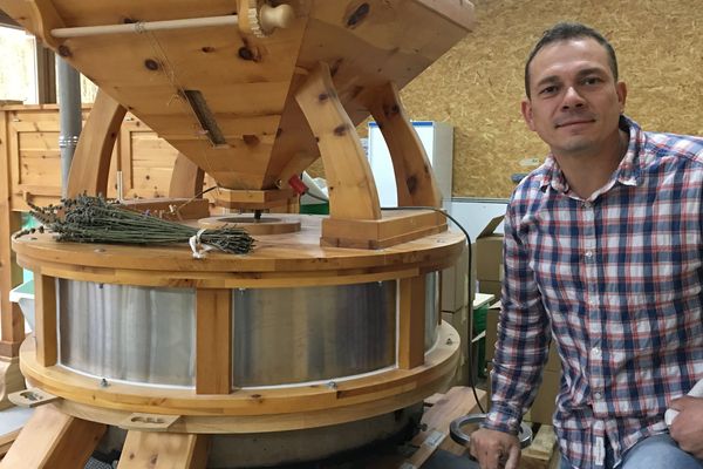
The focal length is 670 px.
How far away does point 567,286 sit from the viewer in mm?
1547

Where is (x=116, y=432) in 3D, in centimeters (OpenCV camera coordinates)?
(-64, 54, 182)

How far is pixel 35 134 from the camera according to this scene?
13.2 feet

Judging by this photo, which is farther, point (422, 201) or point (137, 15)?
point (422, 201)

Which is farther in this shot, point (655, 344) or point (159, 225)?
point (159, 225)

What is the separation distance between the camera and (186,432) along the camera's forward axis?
158 centimetres

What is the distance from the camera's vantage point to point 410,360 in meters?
1.80

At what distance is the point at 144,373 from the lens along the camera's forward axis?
166 centimetres

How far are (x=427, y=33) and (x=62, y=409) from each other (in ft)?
4.93

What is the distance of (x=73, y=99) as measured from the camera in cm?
288

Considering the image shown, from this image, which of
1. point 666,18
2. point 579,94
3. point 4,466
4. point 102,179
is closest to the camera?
point 579,94

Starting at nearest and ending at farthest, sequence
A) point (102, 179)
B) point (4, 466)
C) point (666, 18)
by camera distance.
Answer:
point (4, 466) → point (102, 179) → point (666, 18)

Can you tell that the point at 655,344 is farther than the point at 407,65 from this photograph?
No

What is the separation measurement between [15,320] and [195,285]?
3104 millimetres

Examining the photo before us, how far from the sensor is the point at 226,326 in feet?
5.14

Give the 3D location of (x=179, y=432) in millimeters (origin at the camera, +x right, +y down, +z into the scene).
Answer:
(-407, 468, 1583)

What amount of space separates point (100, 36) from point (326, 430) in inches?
45.9

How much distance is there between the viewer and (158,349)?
1638 millimetres

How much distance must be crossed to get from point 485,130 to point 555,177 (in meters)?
5.25

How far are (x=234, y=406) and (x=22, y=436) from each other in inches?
24.9

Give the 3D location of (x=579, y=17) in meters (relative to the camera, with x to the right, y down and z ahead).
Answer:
(2.07, -1.97, 6.06)

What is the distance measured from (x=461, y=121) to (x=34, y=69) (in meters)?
4.08

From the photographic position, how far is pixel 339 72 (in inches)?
75.8
